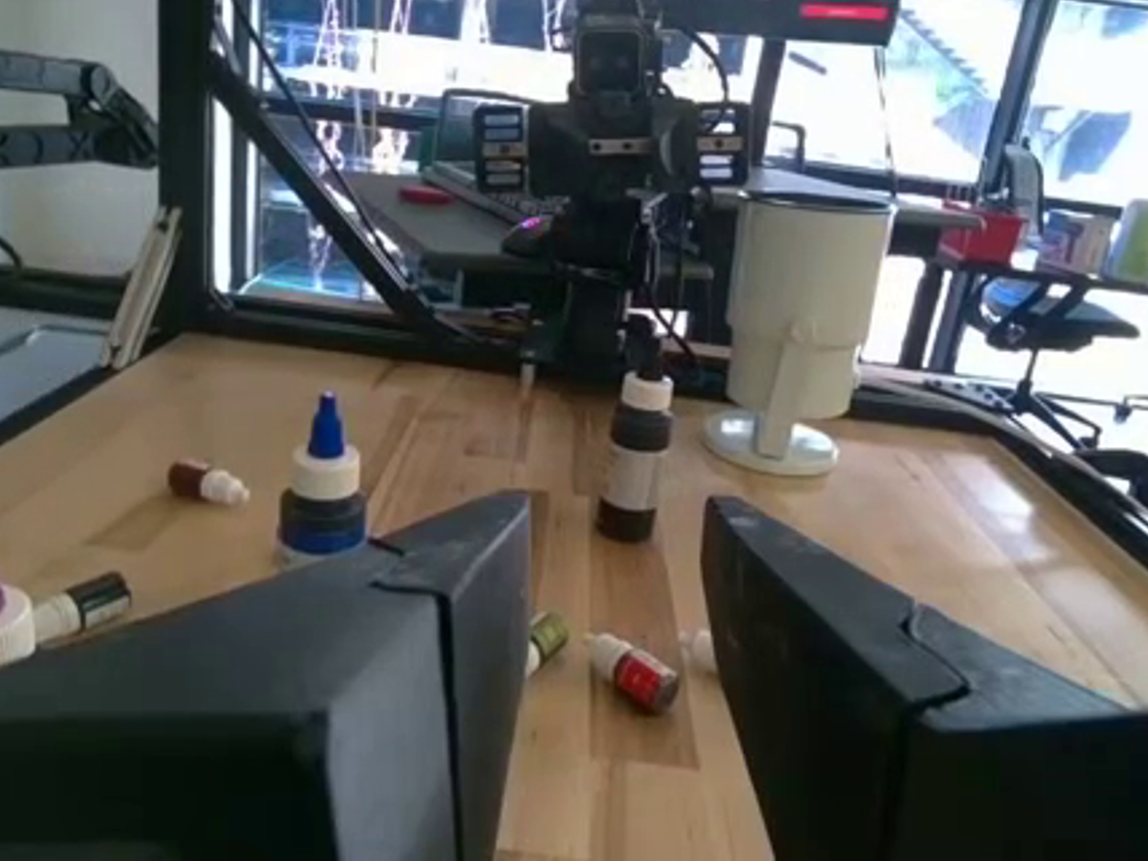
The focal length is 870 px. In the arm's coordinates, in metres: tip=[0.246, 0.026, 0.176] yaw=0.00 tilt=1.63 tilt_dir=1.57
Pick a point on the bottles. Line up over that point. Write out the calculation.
Bottles: at (634, 457)
Spot straight below the gripper: below the image
Gap right in the image ≈ 0.055 m
Gap up in the image ≈ 0.360 m
Image right, in the arm's axes = (cos(yaw), sin(yaw)) = (cos(0.00), sin(0.00)) = (1.000, 0.000)
Image up, in the arm's axes = (-sin(yaw), cos(yaw)) = (0.000, 1.000)
Move = gap right × image right + gap up × image up = 0.055 × (1.000, 0.000) + 0.360 × (0.000, 1.000) = (0.055, 0.360) m
New position = tip + move = (0.246, 0.026) + (0.055, 0.360) = (0.301, 0.386) m
Distance to move = √(0.055² + 0.360²) = 0.364 m
Lined up before the move (within 0.02 m)? 0.364 ≥ 0.02, so no
